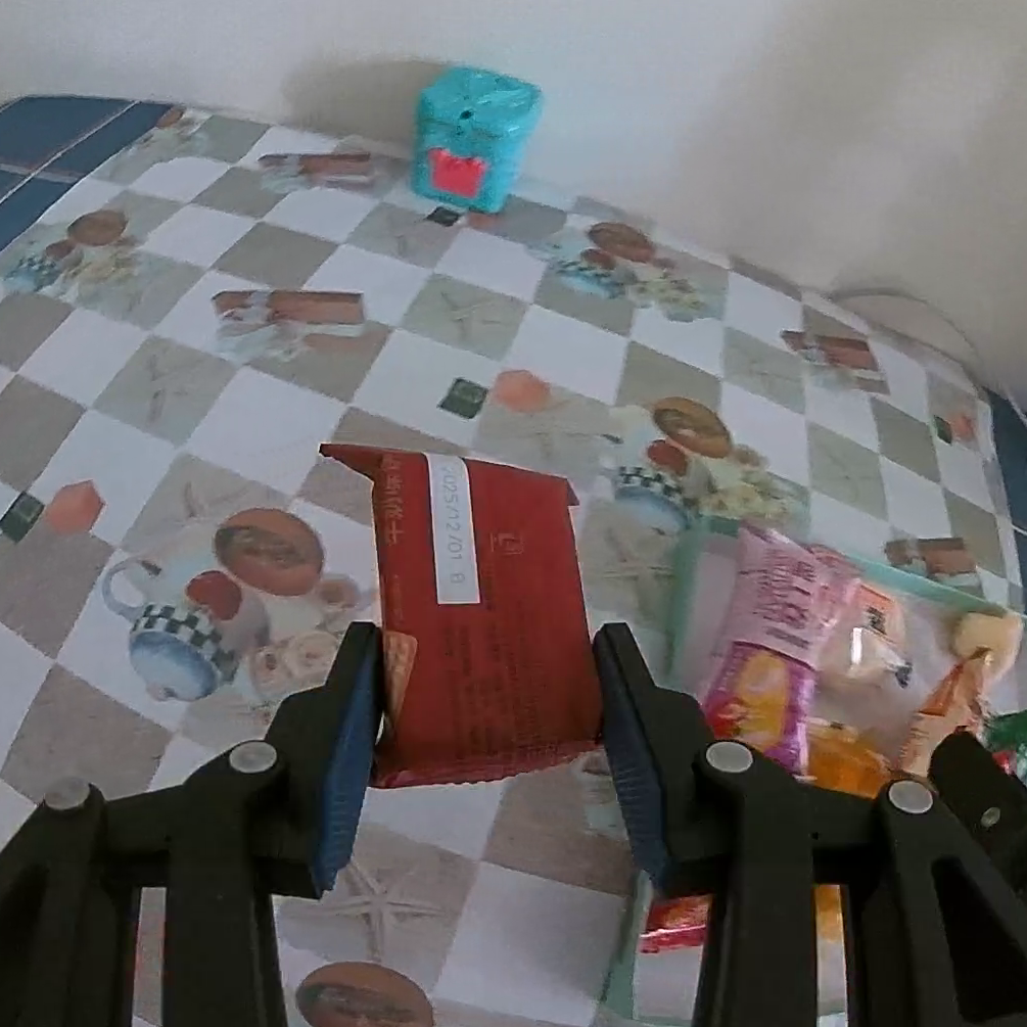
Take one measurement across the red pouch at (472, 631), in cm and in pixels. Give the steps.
Real size ~ 6.1 cm
Opposite edges: (445, 456), (495, 777)
Size in the image = sqrt((495 - 445)**2 + (777 - 456)**2) = 325 px
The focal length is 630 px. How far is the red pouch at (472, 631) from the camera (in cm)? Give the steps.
Distance from the camera = focal length * real size / size in the image = 630 * 6.1 / 325 = 11.8 cm
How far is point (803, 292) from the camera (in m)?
0.447
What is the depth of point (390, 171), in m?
0.445
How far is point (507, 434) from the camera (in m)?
0.324
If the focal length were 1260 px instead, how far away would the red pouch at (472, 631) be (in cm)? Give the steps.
Distance from the camera = focal length * real size / size in the image = 1260 * 6.1 / 325 = 23.6 cm
